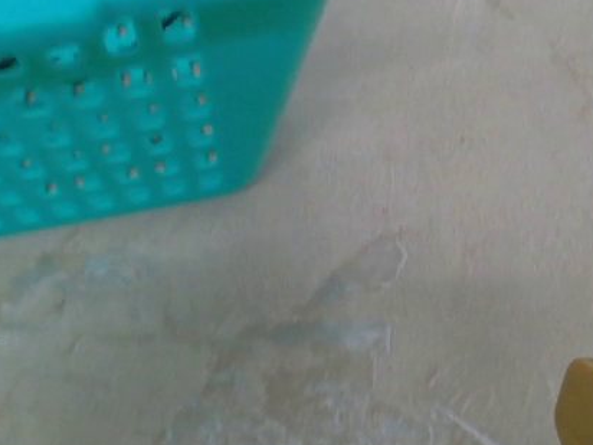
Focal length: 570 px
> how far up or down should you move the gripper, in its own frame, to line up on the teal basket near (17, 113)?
Up: 3.1 cm
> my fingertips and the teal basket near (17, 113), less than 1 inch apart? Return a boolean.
False
